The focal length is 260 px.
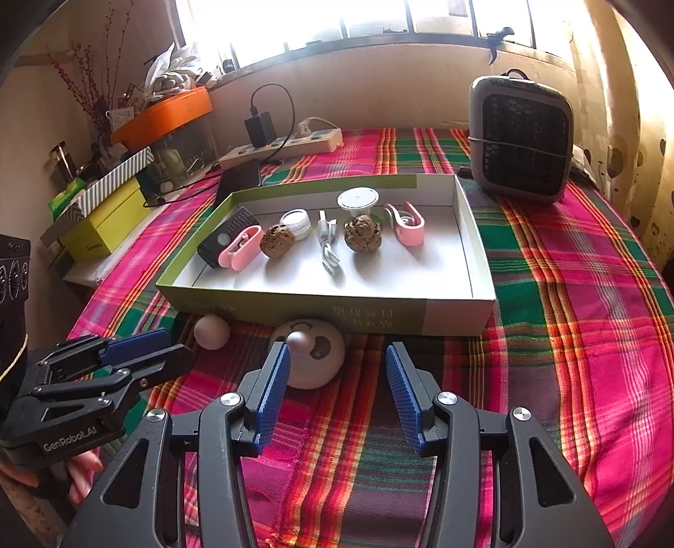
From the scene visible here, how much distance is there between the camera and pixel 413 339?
0.481 feet

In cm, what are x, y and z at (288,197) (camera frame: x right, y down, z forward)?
(-5.1, -8.1, 26.5)

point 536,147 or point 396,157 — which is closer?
point 536,147

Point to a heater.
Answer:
[522,139]

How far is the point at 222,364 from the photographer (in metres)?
0.16

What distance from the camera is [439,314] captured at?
128 millimetres

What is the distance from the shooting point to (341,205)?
20.7 cm

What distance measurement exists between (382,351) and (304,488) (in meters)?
0.09

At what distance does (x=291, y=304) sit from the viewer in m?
0.15

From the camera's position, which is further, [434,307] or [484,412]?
[434,307]

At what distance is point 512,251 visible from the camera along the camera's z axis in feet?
0.59

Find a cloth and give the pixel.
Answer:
(570, 295)

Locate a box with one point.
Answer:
(320, 304)

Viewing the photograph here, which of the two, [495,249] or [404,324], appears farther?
[495,249]

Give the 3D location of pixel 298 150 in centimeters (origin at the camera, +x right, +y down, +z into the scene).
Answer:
(-6.8, -21.8, 42.1)

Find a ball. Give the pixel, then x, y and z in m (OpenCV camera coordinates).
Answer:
(211, 332), at (-0.083, 0.038, 0.155)

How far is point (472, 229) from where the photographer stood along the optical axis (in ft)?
0.53

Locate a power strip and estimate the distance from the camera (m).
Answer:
(282, 147), 0.424 m

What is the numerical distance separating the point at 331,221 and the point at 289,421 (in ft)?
0.55

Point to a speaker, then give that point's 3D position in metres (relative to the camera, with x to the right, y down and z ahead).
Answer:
(225, 235), at (-0.106, -0.037, 0.231)

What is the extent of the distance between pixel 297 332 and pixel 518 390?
0.13 metres

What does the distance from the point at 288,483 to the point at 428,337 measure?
0.11 m

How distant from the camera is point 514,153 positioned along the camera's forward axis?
193mm
